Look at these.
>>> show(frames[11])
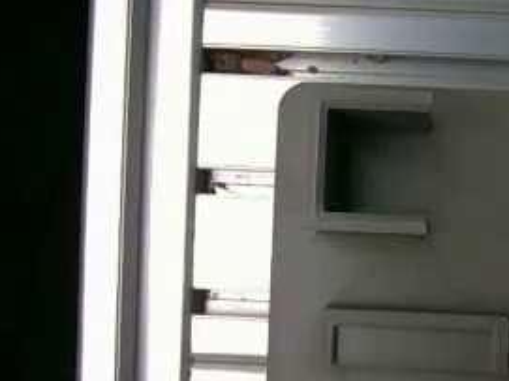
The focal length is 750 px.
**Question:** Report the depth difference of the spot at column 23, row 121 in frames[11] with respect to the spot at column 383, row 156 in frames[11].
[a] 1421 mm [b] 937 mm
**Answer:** b

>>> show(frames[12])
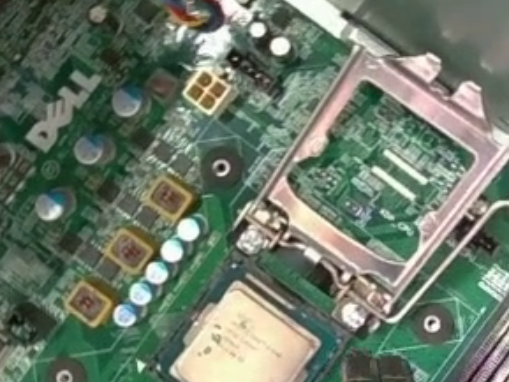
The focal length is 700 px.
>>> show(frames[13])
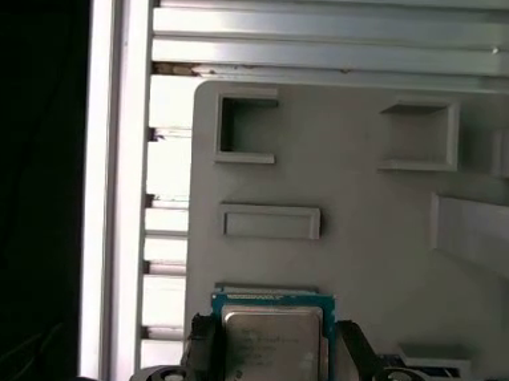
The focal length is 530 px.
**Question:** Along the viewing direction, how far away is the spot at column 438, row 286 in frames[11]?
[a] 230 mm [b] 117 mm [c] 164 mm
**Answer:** a

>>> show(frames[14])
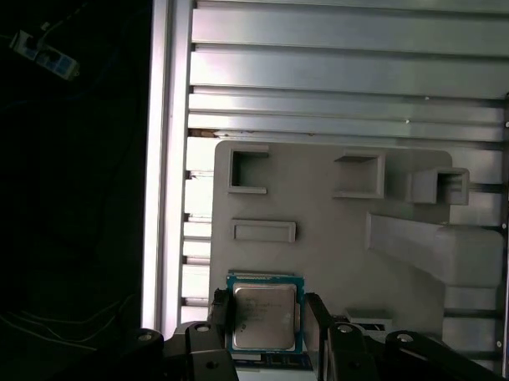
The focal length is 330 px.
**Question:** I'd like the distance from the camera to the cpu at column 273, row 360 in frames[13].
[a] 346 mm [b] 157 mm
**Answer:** b

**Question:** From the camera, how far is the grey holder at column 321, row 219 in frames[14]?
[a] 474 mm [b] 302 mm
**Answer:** b

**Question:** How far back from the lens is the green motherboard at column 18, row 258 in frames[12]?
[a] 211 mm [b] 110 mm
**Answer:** a

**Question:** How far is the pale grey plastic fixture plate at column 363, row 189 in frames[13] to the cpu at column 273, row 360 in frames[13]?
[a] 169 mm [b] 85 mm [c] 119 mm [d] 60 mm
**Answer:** a

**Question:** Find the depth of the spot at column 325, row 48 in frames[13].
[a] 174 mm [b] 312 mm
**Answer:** b

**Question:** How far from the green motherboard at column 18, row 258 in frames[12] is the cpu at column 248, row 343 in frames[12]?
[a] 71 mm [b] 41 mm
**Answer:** a

